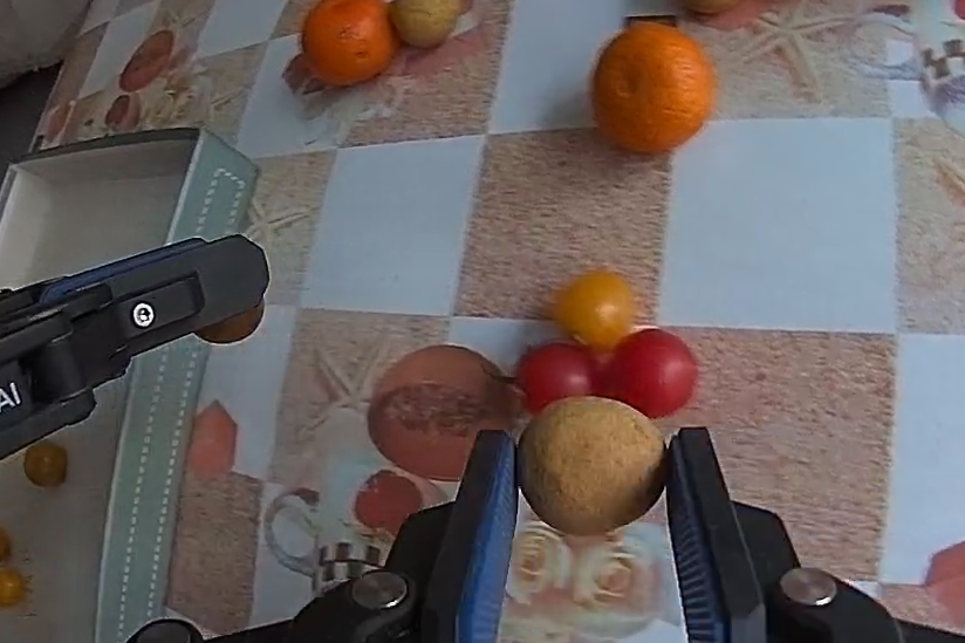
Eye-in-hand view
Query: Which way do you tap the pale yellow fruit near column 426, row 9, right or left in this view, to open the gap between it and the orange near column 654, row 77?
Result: Left.
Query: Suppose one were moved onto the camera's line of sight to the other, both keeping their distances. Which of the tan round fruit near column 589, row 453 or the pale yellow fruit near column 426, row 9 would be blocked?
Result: The pale yellow fruit.
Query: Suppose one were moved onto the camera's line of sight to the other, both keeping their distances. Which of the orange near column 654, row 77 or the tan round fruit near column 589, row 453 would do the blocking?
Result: The tan round fruit.
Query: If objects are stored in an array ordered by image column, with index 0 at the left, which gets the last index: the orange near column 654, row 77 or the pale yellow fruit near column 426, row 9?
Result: The orange.
